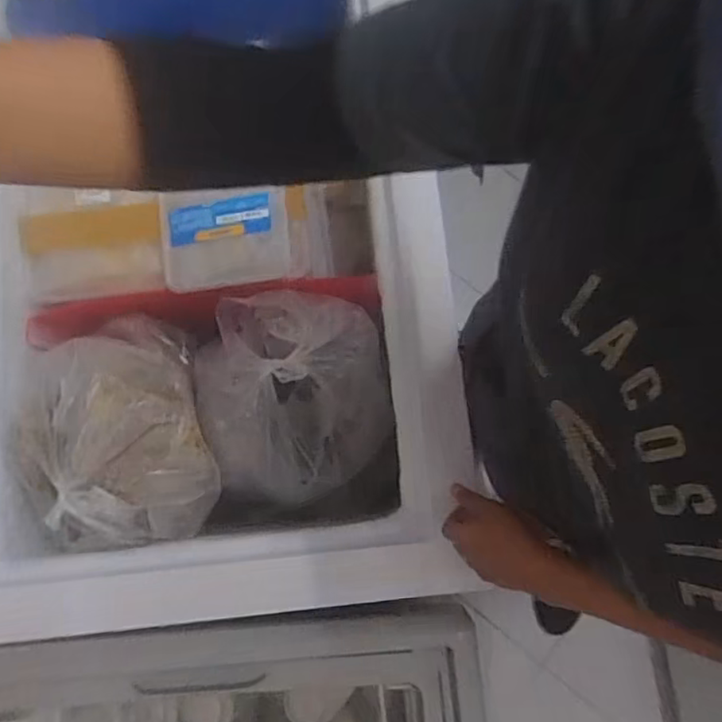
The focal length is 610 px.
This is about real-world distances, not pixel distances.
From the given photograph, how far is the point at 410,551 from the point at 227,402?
0.934 ft

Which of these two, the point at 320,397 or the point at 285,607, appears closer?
the point at 285,607

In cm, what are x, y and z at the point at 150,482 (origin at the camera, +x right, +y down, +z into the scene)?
(-25.3, 14.6, 74.0)

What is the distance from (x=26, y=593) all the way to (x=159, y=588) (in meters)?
0.141

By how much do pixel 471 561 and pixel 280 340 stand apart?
35.1 centimetres

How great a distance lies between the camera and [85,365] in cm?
75.3

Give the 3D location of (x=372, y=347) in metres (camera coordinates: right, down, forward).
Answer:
(0.015, -0.018, 0.786)

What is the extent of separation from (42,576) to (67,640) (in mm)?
75

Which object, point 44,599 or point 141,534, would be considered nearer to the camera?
point 44,599

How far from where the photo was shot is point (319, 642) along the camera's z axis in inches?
24.68

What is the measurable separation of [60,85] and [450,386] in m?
0.556

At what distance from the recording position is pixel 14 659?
63.6 cm

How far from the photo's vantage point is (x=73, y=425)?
2.402 ft

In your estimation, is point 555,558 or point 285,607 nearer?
point 555,558

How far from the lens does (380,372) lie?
77.9cm

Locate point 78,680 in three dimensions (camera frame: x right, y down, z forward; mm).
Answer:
(-289, 327, 629)

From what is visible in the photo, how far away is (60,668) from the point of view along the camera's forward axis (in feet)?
2.074

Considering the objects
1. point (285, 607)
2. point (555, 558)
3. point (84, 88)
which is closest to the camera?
point (84, 88)

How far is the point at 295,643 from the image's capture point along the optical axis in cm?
62.9

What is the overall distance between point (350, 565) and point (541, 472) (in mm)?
235

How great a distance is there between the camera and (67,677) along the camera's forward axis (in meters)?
0.627

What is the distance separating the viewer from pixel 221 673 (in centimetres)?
62.3

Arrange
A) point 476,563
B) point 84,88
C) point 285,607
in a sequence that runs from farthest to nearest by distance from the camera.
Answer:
point 285,607
point 476,563
point 84,88
